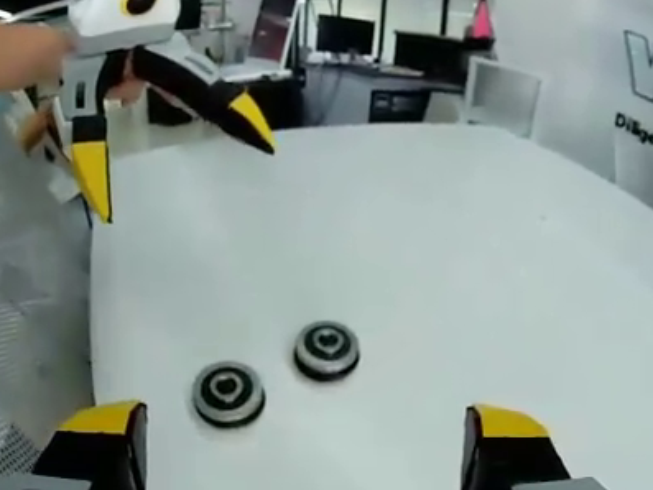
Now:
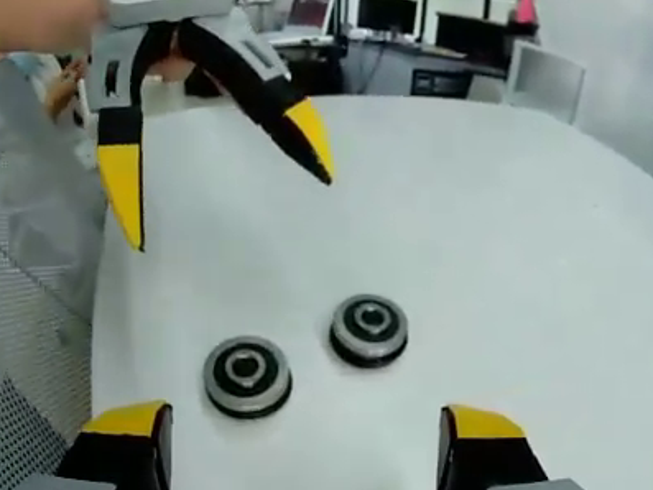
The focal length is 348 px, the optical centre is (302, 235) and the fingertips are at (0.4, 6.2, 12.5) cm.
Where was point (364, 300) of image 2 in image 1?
[322, 325]
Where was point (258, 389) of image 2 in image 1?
[237, 403]
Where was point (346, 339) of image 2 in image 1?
[306, 359]
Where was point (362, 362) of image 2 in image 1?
[321, 377]
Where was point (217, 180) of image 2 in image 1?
[187, 216]
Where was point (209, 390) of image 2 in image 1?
[197, 405]
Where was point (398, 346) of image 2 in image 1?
[351, 362]
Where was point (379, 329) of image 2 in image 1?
[334, 349]
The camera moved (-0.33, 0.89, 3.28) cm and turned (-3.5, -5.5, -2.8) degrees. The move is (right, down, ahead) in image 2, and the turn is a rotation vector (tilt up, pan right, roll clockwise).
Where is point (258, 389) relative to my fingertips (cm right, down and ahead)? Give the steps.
Same point in image 1: (237, 403)
Lens distortion: too large to triangulate
Depth by eye ≈ 14.8 cm
Right of the camera ≈ -2.0 cm
Down from the camera ≈ 7.1 cm
From the fingertips = (right, down, depth) - fingertips = (-2.0, 7.1, 14.8) - (0.4, 6.2, 12.5) = (-2.4, 0.9, 2.3) cm
Between the fingers? no
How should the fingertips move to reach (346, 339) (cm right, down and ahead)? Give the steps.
Same point in image 1: (306, 359)
Lens distortion: too large to triangulate
Depth by eye ≈ 17.6 cm
Right of the camera ≈ 2.3 cm
Down from the camera ≈ 5.4 cm
From the fingertips = (right, down, depth) - fingertips = (2.3, 5.4, 17.6) - (0.4, 6.2, 12.5) = (1.9, -0.8, 5.1) cm
Between the fingers? no
